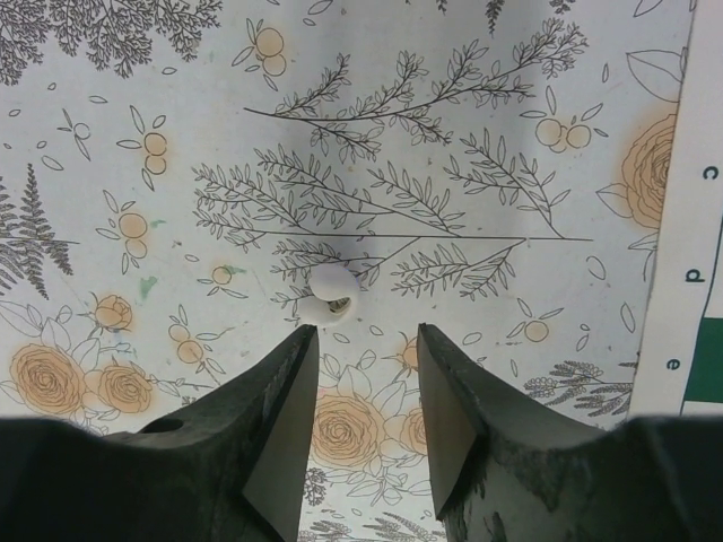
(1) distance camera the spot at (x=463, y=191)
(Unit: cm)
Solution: Looking through the camera, the spot at (x=463, y=191) is about 18.3 centimetres away.
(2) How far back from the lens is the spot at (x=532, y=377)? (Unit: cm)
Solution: From where the picture was taken, the spot at (x=532, y=377) is about 20.2 centimetres away.
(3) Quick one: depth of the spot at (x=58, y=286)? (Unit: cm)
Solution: From the lens, the spot at (x=58, y=286) is about 22.3 centimetres away.
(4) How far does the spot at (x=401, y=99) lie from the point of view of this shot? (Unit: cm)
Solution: The range from the camera to the spot at (x=401, y=99) is 17.7 centimetres.
